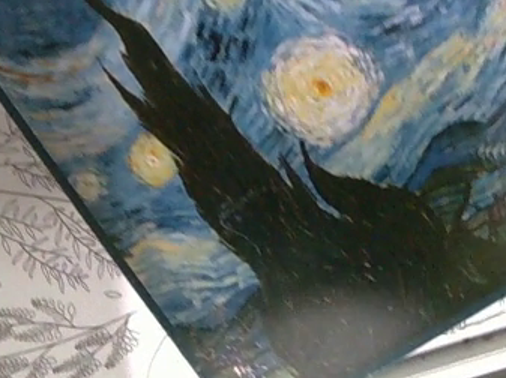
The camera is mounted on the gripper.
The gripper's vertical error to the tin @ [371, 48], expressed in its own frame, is 3.0 cm up.
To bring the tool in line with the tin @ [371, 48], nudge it right.
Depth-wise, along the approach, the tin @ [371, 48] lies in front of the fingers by 4.6 cm.
